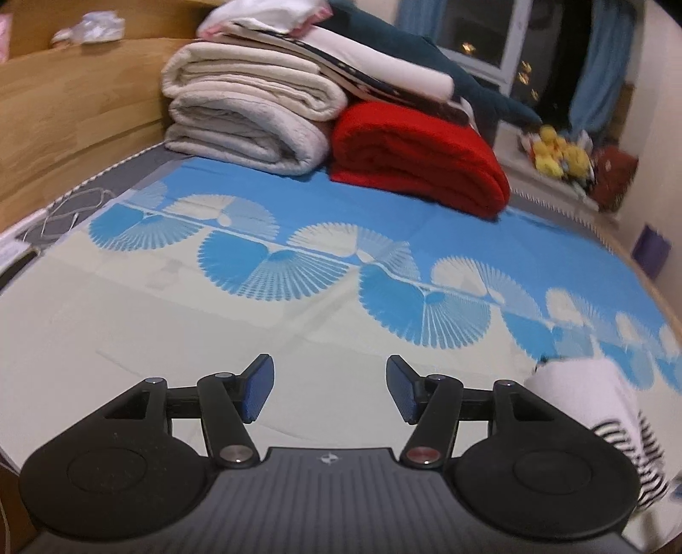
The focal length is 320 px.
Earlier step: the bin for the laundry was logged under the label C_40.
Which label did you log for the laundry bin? C_40
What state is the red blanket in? Folded
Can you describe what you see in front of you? My black gripper is in front of a bed with a blue and cream patterned sheet, with folded blankets stacked at the far side and a white cloth with black stripes on the right.
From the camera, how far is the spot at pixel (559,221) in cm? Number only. 113.2
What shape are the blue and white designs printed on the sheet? They are shaped like open fans.
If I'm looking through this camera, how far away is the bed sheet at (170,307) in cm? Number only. 42.7
